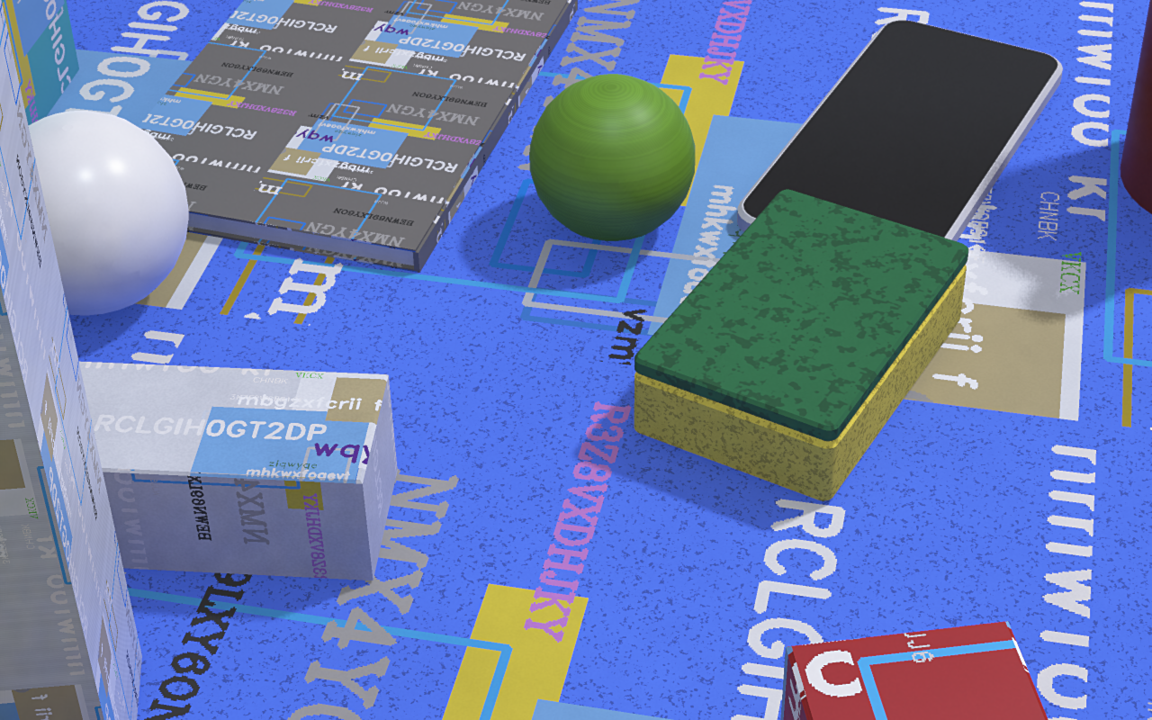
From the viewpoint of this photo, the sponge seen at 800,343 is 63.8 centimeters away.
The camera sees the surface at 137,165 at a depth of 67.1 centimeters.
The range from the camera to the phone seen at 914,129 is 76.8 centimeters.
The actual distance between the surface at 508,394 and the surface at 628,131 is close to 9.7 centimeters.
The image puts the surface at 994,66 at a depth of 80.0 centimeters.
